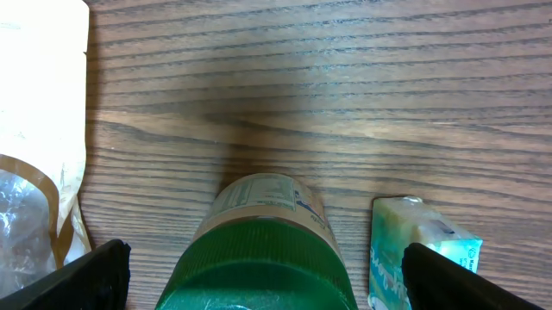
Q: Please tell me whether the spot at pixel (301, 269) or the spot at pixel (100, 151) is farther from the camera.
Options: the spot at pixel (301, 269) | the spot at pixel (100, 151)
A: the spot at pixel (100, 151)
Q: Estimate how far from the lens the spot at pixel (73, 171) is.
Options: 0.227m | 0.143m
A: 0.143m
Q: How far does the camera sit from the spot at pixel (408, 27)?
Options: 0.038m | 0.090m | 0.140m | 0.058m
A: 0.140m
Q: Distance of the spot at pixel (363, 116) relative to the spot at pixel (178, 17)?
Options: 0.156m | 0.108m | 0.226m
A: 0.108m
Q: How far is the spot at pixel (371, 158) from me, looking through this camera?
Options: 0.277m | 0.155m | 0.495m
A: 0.155m
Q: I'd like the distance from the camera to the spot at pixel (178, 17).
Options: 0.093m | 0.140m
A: 0.140m
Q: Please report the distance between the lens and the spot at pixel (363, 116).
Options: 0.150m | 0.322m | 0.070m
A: 0.150m
